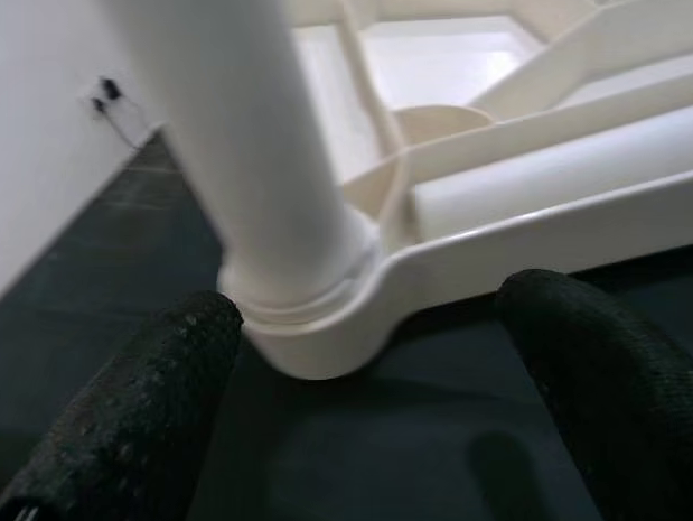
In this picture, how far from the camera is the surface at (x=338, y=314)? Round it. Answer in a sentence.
The picture puts the surface at (x=338, y=314) at a depth of 0.14 m.

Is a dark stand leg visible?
no

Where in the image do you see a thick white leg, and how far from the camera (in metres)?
(x=225, y=140), 0.10 m

